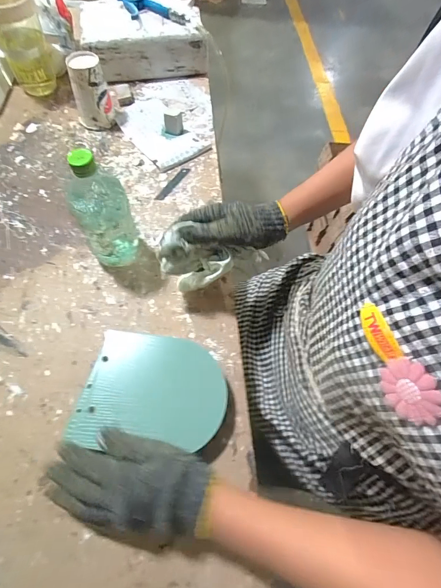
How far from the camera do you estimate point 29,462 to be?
1.388 feet

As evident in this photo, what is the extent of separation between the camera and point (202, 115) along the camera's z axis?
719 millimetres

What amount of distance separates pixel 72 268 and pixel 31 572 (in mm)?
389

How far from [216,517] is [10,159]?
73.2cm

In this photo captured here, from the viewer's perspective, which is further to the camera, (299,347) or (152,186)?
(152,186)

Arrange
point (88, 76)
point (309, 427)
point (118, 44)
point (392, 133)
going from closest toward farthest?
1. point (392, 133)
2. point (309, 427)
3. point (88, 76)
4. point (118, 44)

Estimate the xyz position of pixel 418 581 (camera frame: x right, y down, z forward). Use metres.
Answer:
(0.150, 0.218, 0.277)

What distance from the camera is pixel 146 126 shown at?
69.8 cm

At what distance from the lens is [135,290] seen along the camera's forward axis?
0.530m

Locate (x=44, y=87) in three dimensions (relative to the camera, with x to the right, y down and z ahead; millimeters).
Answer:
(-443, -519, 752)

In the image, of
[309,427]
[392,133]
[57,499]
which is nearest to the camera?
[392,133]

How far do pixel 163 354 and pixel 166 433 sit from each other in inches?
3.98

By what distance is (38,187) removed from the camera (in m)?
0.615

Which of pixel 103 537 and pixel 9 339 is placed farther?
pixel 9 339

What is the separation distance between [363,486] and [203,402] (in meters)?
0.203

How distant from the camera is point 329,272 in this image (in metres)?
0.320

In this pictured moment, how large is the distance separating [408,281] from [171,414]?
0.331 metres

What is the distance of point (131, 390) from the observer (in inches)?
17.25

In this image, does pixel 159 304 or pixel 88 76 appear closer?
pixel 159 304

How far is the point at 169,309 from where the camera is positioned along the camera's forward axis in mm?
519

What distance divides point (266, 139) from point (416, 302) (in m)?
2.173

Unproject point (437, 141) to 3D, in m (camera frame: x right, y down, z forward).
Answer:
(0.135, -0.096, 0.202)

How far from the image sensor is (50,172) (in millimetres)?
636
